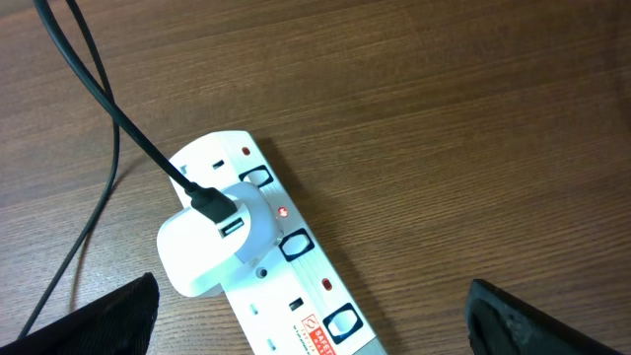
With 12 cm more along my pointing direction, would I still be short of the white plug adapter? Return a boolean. False
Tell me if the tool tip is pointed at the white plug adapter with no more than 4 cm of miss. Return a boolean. False
